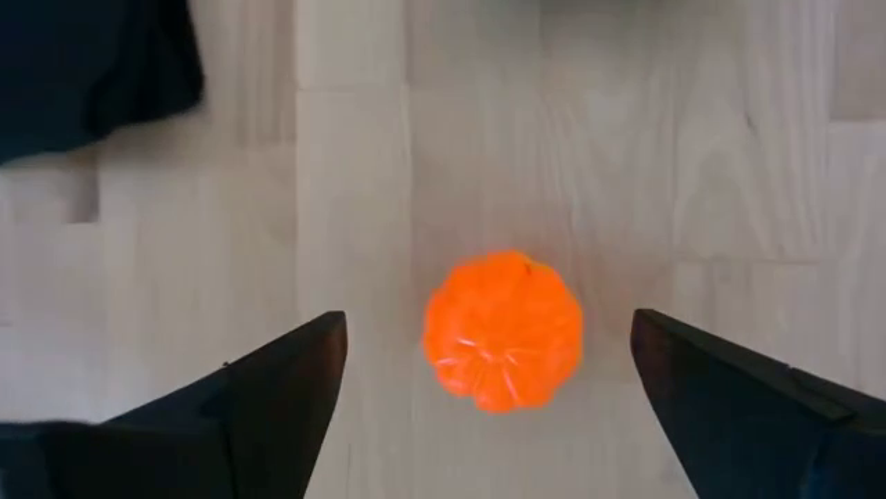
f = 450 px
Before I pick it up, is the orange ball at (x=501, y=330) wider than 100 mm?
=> no
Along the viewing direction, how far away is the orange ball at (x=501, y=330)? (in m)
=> 0.132 m
